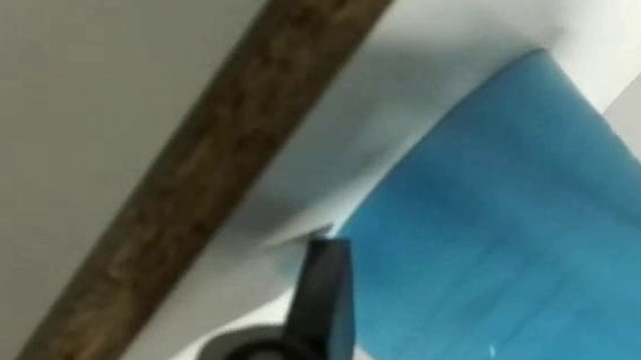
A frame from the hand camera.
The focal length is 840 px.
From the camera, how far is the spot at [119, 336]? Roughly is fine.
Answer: Roughly 5 inches.
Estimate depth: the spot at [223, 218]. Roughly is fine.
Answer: Roughly 5 inches.
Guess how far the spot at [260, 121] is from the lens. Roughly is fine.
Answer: Roughly 4 inches.
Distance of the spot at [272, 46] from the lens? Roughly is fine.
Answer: Roughly 4 inches.
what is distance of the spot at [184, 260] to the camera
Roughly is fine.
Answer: Roughly 5 inches.
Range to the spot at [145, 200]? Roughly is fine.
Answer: Roughly 5 inches.
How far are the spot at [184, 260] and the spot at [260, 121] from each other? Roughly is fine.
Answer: Roughly 1 inch.
